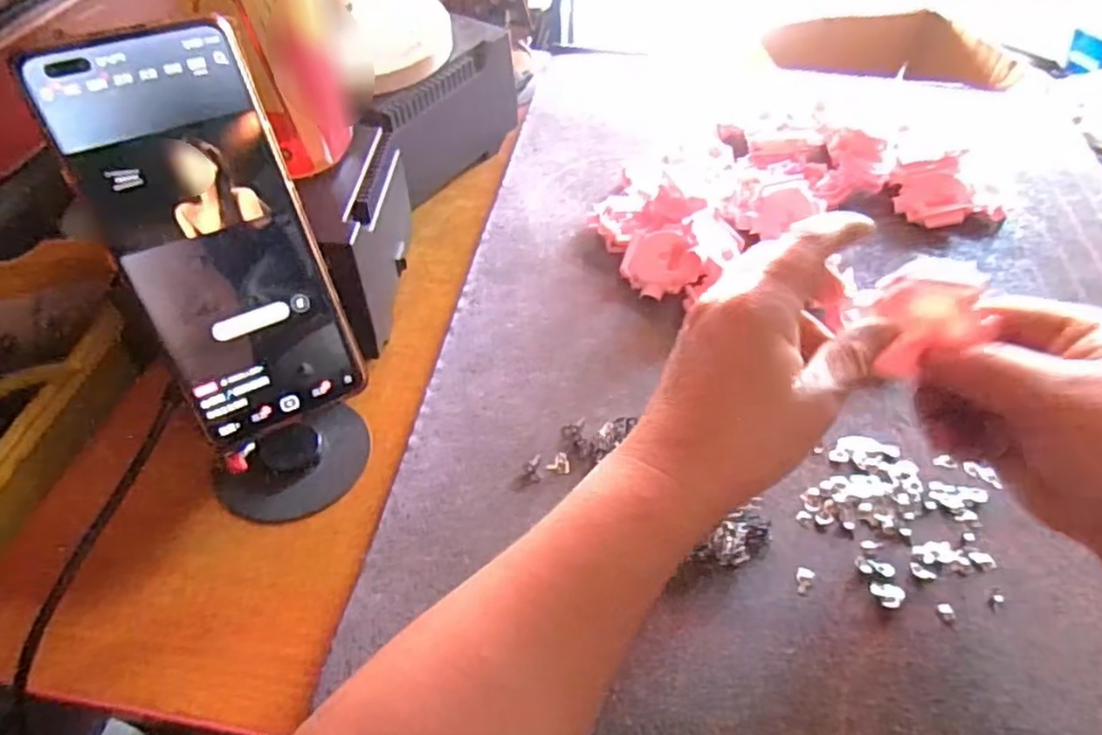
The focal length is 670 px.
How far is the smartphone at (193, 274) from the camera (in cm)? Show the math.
Edges: (112, 36), (315, 411)
Physical size across the line of sight ≈ 18.0 cm
Size in the image = √((315 − 112)² + (411 − 36)²) = 426 px
Distance = focal length × physical size / size in the image = 670 × 18.0 / 426 = 28.3 cm
